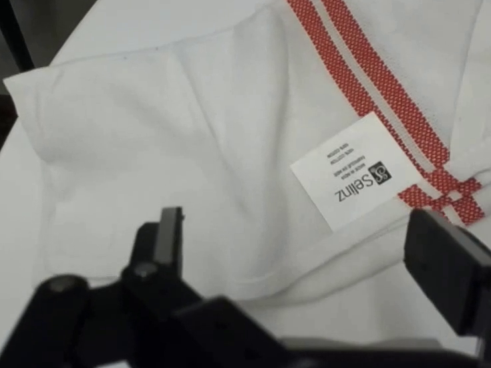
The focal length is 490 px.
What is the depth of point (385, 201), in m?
0.266
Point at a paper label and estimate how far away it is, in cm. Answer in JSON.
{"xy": [355, 172], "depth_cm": 27.2}
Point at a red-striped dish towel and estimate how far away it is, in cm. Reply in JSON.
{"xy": [399, 93], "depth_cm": 26.3}
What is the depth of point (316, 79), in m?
0.279
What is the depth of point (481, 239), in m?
0.249
